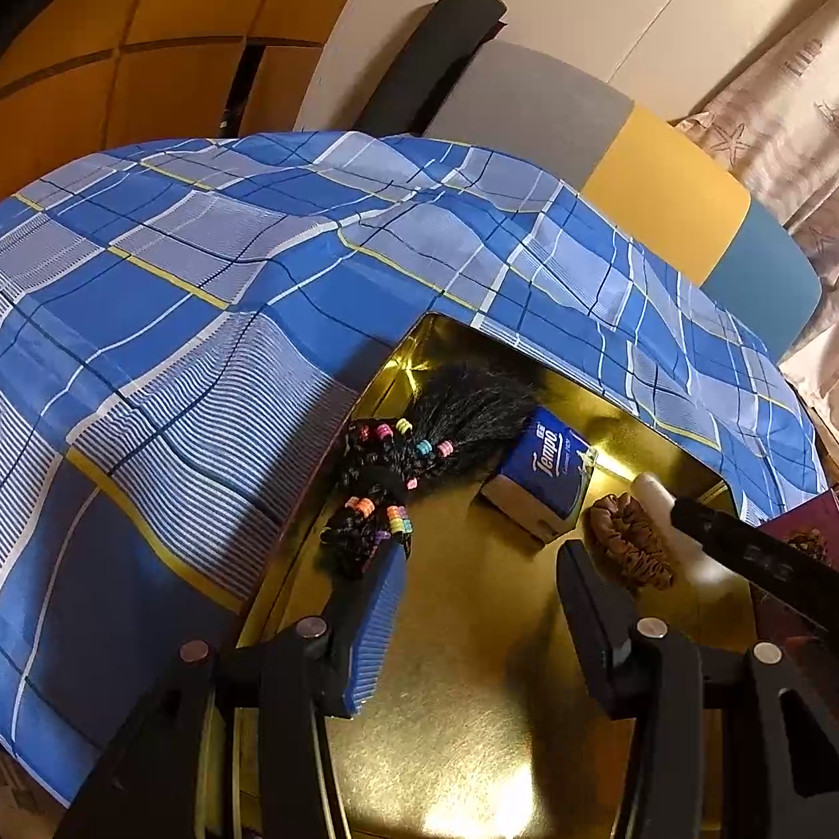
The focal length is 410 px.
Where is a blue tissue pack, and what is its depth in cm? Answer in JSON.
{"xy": [539, 487], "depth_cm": 21.6}
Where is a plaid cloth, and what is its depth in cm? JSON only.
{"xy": [174, 317], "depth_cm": 21.2}
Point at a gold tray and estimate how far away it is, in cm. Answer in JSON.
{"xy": [480, 735], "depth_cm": 15.4}
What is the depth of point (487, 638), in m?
0.186
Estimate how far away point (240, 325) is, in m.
0.225
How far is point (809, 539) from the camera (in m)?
0.209
